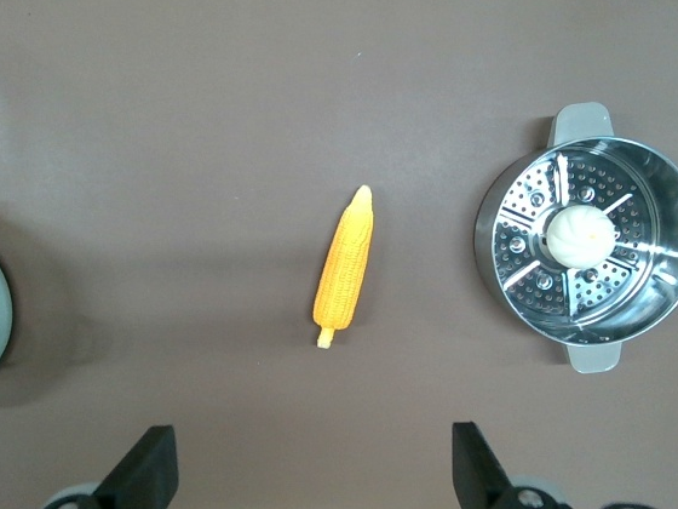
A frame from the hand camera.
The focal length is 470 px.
What's the depth of the spot at 572,416 in this frame in metres?
0.625 meters.

The spot at 558,56 — depth in metres?
0.564 meters.

Give me the direct distance from the spot at 558,56 to the spot at 9,410. Answer in metres.
0.858 meters.

Work out how far the spot at 0,503 is from the camera's viewpoint. Answer in metres.
0.664 meters.

the camera and the spot at 196,93 less than 0.39 meters apart?
No.

Estimate depth: the spot at 273,101. Answer in metres.
0.581 meters.

Give me the range from the camera to the spot at 9,410. Answer in metres.
0.646 meters.

How far off is the spot at 3,266 from whoever took this picture in metres?
0.616 meters.

